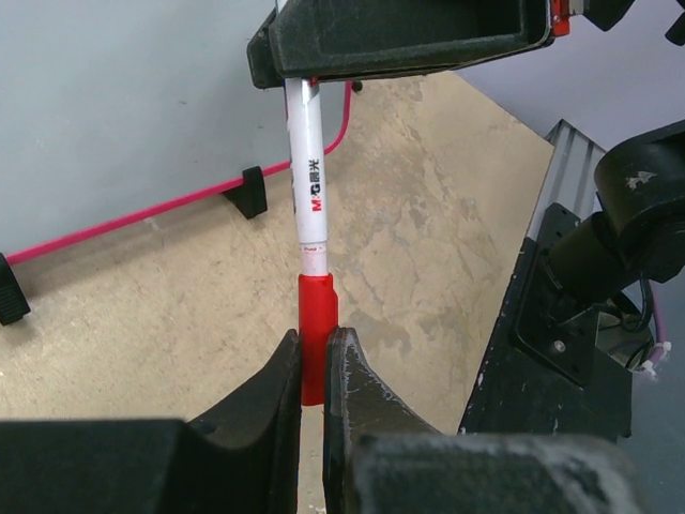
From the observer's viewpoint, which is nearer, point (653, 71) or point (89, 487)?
point (89, 487)

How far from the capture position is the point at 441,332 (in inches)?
13.04

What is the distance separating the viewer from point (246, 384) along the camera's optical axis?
97mm

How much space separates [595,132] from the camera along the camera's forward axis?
0.609m

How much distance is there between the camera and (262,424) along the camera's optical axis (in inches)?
3.03

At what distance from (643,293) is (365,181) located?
0.959ft

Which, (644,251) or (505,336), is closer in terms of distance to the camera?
(644,251)

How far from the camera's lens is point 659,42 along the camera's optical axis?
511mm

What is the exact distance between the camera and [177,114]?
0.251 meters

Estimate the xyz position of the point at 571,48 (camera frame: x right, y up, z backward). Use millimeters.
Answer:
(279, 254, -555)

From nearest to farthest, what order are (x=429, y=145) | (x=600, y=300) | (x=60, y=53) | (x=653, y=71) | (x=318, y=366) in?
1. (x=318, y=366)
2. (x=60, y=53)
3. (x=600, y=300)
4. (x=429, y=145)
5. (x=653, y=71)

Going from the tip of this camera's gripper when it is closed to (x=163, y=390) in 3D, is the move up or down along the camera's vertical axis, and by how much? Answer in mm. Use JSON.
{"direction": "down", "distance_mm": 43}

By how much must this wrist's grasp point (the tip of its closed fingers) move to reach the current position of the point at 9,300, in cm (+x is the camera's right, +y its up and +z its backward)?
(-14.7, 0.6, -6.2)

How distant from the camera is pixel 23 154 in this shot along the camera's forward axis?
20.6cm

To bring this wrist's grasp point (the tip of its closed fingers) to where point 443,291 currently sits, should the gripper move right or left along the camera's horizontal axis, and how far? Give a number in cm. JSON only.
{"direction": "right", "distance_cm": 8.4}

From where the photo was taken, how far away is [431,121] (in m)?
0.491

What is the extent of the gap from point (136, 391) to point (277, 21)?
0.190m

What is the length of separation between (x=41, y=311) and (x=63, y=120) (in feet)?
0.316

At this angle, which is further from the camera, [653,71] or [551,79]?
[551,79]

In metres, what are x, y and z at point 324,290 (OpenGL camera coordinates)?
(-0.005, -0.010, -0.141)

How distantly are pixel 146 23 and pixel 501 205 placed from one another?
0.349m

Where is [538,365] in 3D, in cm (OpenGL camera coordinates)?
(14.9, -8.2, -34.4)

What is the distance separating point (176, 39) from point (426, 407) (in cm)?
25.4

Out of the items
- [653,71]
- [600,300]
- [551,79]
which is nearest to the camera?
[600,300]

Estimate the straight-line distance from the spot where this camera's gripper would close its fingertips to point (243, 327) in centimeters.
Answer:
13.6

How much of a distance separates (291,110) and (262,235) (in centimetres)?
19.1

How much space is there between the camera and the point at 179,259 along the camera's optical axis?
0.922 ft
